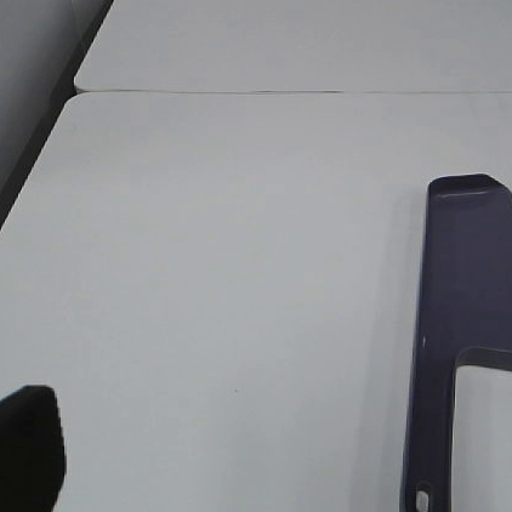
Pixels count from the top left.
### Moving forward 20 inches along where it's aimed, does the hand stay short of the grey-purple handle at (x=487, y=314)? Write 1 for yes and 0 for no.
0

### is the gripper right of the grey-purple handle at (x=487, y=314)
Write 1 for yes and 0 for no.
0

